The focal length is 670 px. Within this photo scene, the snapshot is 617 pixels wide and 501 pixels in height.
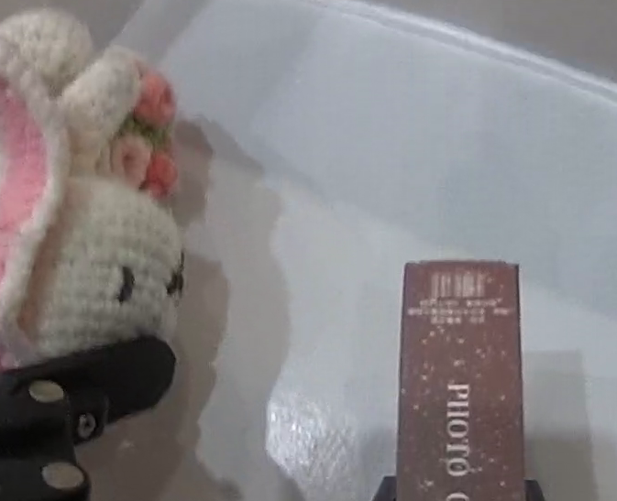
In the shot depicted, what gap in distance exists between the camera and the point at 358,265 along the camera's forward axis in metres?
0.221

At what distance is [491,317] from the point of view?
127 millimetres

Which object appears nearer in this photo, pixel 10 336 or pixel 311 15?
pixel 10 336

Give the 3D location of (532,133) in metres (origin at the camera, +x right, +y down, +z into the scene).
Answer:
(0.074, -0.041, 0.221)

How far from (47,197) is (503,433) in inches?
4.67

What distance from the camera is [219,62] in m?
0.269

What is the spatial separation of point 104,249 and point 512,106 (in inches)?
5.61

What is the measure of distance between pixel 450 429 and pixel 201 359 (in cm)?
12.2

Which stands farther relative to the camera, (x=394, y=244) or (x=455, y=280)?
(x=394, y=244)

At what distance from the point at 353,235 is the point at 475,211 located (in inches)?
1.60

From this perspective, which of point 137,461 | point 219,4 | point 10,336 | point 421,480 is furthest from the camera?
point 219,4

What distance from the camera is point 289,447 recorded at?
0.203 meters

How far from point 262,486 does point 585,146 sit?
5.98 inches

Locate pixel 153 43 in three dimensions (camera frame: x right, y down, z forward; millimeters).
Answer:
(-69, -89, 281)

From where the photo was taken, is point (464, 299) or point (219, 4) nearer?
point (464, 299)

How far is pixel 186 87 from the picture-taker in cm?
27.0

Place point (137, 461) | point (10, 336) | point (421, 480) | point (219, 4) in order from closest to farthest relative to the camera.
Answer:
point (421, 480) < point (10, 336) < point (137, 461) < point (219, 4)

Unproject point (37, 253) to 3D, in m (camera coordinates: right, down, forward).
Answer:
(-0.067, -0.001, 0.159)

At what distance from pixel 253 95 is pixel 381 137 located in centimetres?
5.5

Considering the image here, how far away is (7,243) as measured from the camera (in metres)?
0.157

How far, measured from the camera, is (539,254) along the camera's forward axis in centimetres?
20.8

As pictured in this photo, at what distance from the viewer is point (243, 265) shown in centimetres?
23.1

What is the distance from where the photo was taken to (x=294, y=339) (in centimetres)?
21.7
